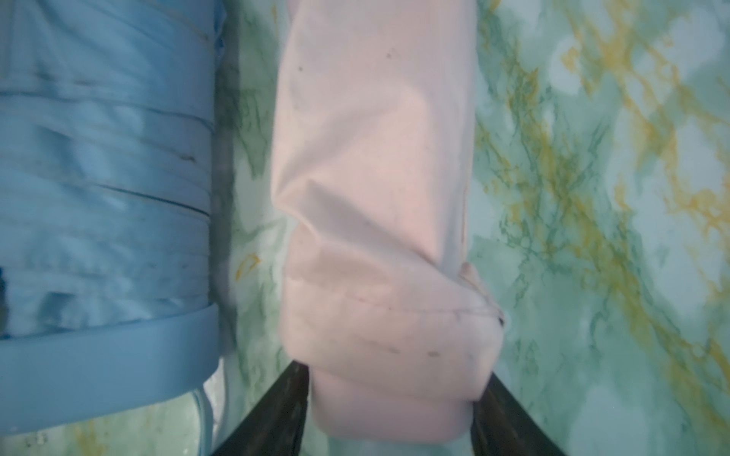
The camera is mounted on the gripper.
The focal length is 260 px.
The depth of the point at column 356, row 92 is 7.3 centimeters.
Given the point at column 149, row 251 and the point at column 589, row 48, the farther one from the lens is the point at column 589, row 48.
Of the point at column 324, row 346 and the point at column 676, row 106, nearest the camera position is the point at column 324, row 346.
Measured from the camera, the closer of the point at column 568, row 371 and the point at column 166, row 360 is the point at column 166, row 360.
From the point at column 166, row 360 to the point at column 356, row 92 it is 9.3 centimeters.
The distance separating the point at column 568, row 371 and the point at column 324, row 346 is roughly 10.6 centimeters.
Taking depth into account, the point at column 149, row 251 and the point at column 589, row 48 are 19.6 centimeters apart.
